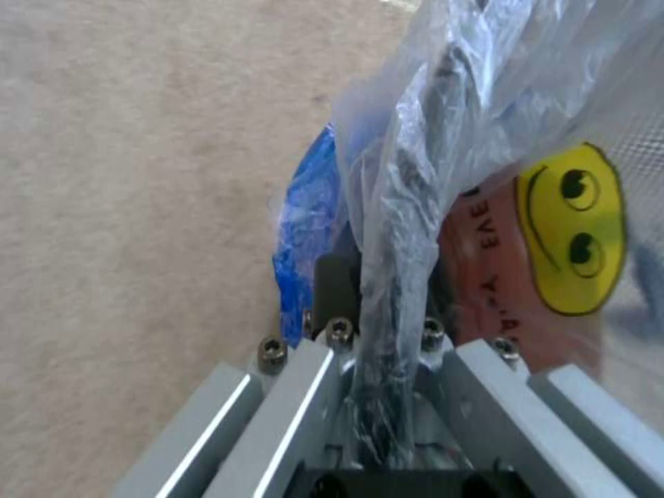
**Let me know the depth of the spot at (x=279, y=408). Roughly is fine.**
About 0.07 metres

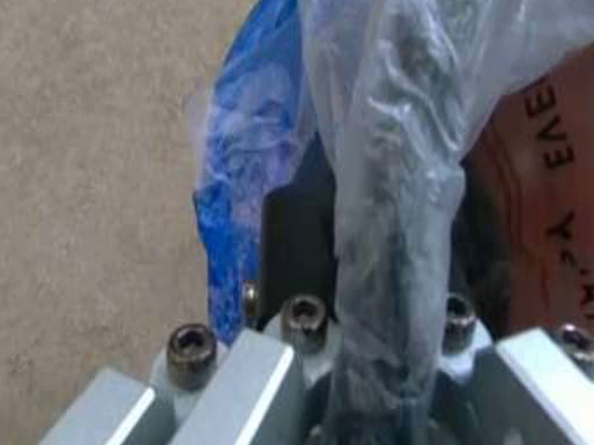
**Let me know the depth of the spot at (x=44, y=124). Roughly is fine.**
About 0.45 metres

